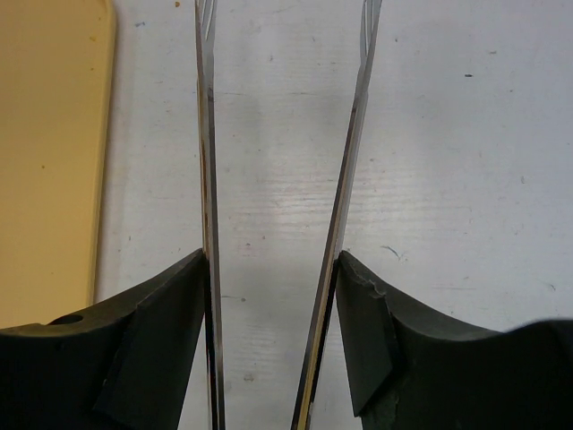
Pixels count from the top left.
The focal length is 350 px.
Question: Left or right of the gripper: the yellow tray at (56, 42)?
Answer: Left, judging by the image.

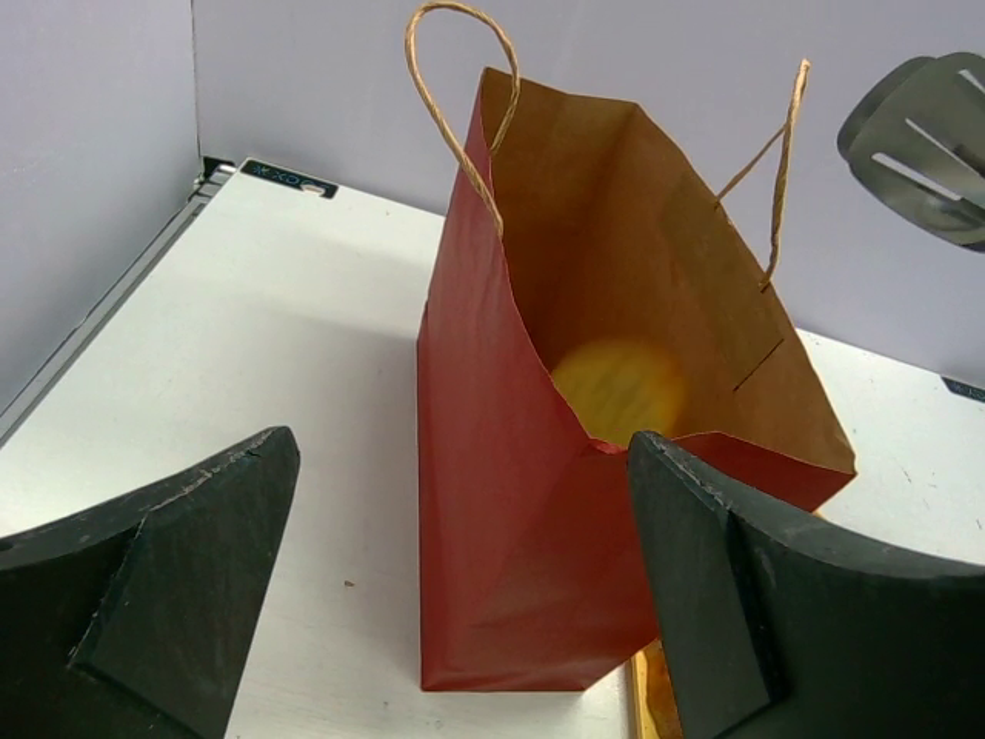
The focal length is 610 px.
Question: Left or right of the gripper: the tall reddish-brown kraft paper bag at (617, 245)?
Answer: Right, judging by the image.

